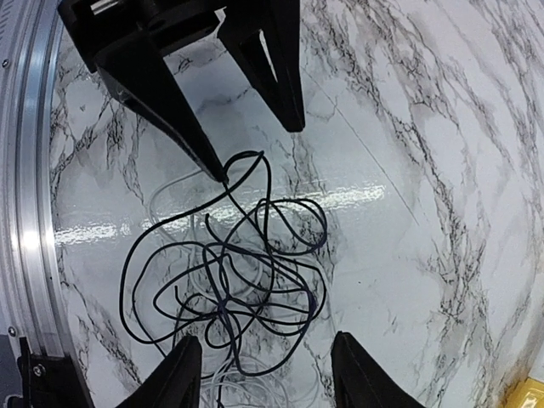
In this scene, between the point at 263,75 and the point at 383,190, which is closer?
the point at 263,75

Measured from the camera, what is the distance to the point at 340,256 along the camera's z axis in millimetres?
206

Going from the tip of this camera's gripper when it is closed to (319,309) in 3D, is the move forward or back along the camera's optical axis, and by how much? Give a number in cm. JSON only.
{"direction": "forward", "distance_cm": 10.8}

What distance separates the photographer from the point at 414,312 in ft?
0.674

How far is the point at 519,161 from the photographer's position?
0.735ft

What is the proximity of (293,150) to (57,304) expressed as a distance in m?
0.232

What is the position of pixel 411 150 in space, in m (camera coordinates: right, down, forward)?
(0.120, -0.042, 0.216)

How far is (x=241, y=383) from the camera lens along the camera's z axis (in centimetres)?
19.4

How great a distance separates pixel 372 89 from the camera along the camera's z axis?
0.219 metres

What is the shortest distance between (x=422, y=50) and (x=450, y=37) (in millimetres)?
51

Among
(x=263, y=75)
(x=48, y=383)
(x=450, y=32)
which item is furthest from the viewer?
(x=450, y=32)

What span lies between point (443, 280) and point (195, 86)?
25.6 centimetres

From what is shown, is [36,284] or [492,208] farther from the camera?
[492,208]

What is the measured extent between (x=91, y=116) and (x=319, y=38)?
0.201m

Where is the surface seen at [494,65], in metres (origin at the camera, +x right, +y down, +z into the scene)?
(0.256, -0.153, 0.233)

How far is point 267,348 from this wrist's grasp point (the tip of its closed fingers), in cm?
11.8

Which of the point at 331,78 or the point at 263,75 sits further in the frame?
the point at 331,78

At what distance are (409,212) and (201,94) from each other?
7.28 inches

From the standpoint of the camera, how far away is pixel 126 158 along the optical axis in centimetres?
20.4

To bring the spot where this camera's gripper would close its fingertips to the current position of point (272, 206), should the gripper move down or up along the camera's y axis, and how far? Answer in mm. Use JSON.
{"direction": "up", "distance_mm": 49}

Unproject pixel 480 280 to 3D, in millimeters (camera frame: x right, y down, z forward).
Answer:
(197, 72, 211)

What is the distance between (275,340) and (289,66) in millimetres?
180

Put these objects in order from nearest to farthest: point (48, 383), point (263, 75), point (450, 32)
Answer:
point (263, 75), point (48, 383), point (450, 32)

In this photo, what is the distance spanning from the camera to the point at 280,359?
19.7 cm

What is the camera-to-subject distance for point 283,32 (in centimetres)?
11.9

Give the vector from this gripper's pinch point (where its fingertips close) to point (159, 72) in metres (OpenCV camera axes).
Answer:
(-0.041, -0.101, 0.005)

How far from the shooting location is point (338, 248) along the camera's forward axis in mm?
207
